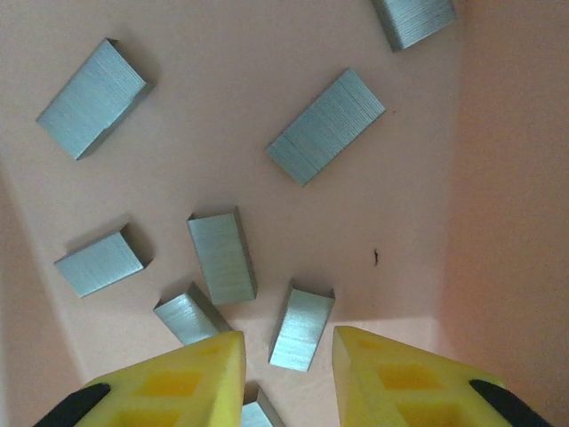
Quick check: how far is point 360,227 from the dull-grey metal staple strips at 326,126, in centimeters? Around 2.8 cm.
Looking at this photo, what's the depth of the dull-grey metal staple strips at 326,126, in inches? The camera is 3.0 in from the dull-grey metal staple strips at 326,126.
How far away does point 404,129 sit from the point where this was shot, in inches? That's 3.2 in.
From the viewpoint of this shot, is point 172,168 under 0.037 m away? no
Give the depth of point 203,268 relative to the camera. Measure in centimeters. 9.1 cm from the camera.
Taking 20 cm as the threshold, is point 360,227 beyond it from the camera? no
